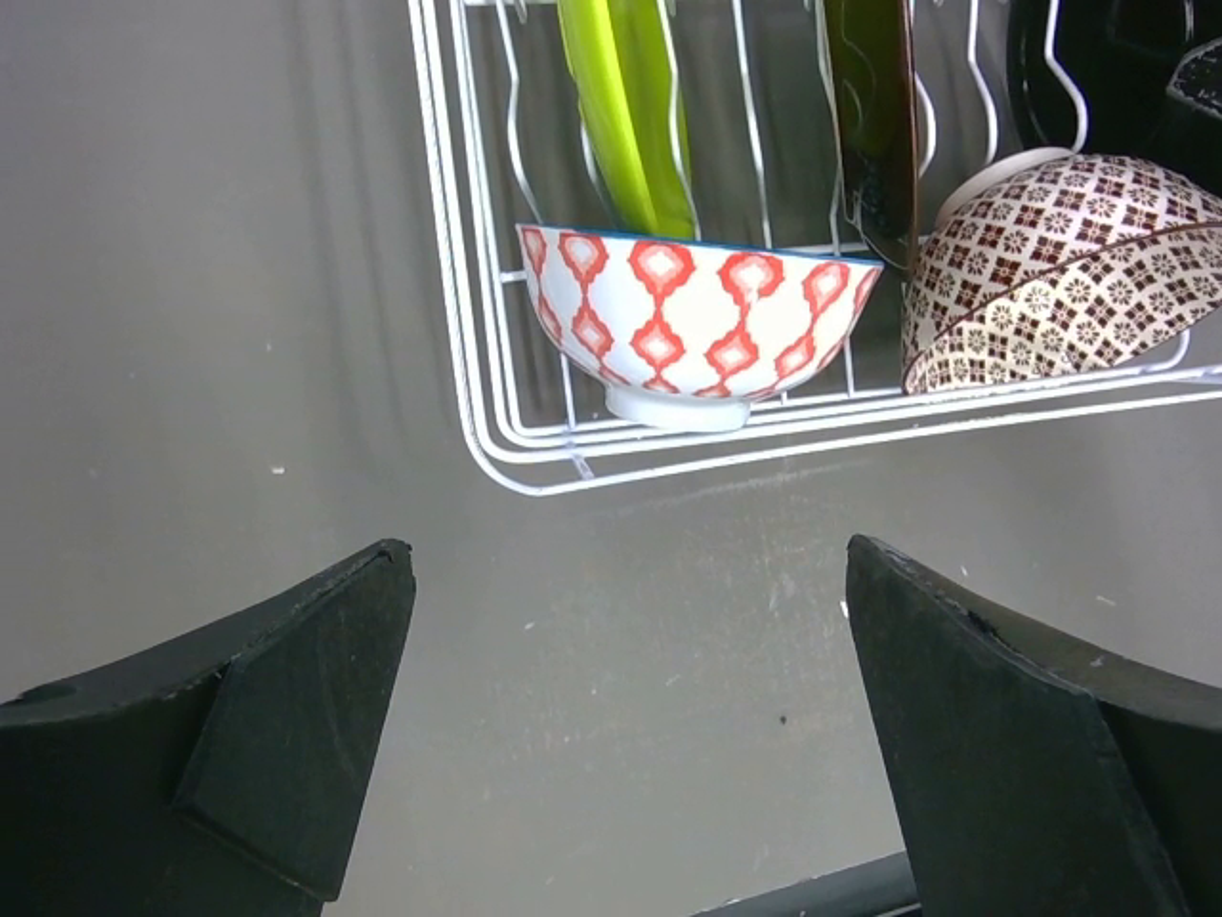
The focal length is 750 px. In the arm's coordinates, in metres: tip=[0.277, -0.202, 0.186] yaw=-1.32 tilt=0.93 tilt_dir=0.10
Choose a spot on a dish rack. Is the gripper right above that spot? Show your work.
Dish rack: pixel (541, 434)
Going straight down, the gripper lands at: (554, 521)
Error right in the image ≈ -0.006 m
Error up in the image ≈ 0.038 m
Image right, in the arm's axes = (cos(yaw), sin(yaw)) = (cos(-1.32), sin(-1.32)) = (0.248, -0.969)
Image up, in the arm's axes = (-sin(yaw), cos(yaw)) = (0.969, 0.248)
Move = error right * image right + error up * image up = -0.006 * (0.248, -0.969) + 0.038 * (0.969, 0.248) = (0.035, 0.015) m
Goal = tip + move = (0.277, -0.202) + (0.035, 0.015) = (0.312, -0.187) m
Distance to move = sqrt(0.035^2 + 0.015^2) = 0.038 m
Lined up (within 0.02 m)? 0.038 >= 0.02, so no
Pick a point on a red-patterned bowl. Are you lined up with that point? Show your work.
Red-patterned bowl: pixel (694, 329)
Going straight down, the gripper lands at: (554, 521)
Error right in the image ≈ 0.028 m
Error up in the image ≈ 0.058 m
Image right, in the arm's axes = (cos(yaw), sin(yaw)) = (cos(-1.32), sin(-1.32)) = (0.248, -0.969)
Image up, in the arm's axes = (-sin(yaw), cos(yaw)) = (0.969, 0.248)
Move = error right * image right + error up * image up = 0.028 * (0.248, -0.969) + 0.058 * (0.969, 0.248) = (0.063, -0.013) m
Goal = tip + move = (0.277, -0.202) + (0.063, -0.013) = (0.340, -0.215) m
Distance to move = sqrt(0.063^2 + (-0.013)^2) = 0.064 m
Lined up (within 0.02 m)? 0.064 >= 0.02, so no
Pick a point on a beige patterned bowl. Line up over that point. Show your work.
Beige patterned bowl: pixel (1083, 258)
Going straight down, the gripper lands at: (554, 521)
Error right in the image ≈ 0.155 m
Error up in the image ≈ 0.085 m
Image right, in the arm's axes = (cos(yaw), sin(yaw)) = (cos(-1.32), sin(-1.32)) = (0.248, -0.969)
Image up, in the arm's axes = (-sin(yaw), cos(yaw)) = (0.969, 0.248)
Move = error right * image right + error up * image up = 0.155 * (0.248, -0.969) + 0.085 * (0.969, 0.248) = (0.121, -0.129) m
Goal = tip + move = (0.277, -0.202) + (0.121, -0.129) = (0.398, -0.331) m
Distance to move = sqrt(0.121^2 + (-0.129)^2) = 0.177 m
Lined up already (within 0.02 m)? 0.177 >= 0.02, so no
